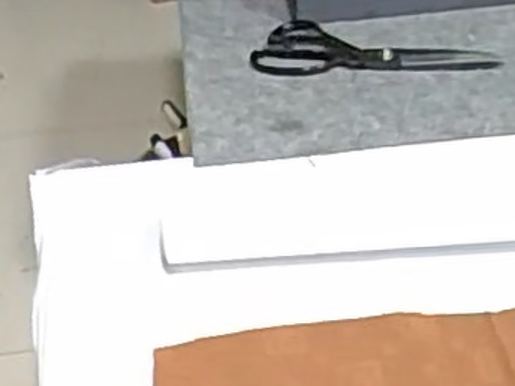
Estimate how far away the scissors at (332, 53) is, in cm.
98.6
